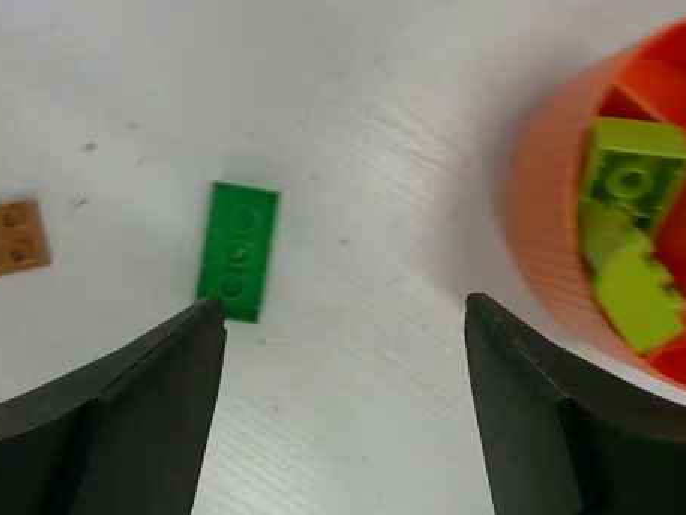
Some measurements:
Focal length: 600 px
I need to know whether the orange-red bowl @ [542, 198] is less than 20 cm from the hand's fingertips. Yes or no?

Yes.

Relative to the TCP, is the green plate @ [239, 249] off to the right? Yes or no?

No.

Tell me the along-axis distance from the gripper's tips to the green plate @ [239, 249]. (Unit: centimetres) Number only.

9.3

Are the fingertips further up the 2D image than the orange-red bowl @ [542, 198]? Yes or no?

No.

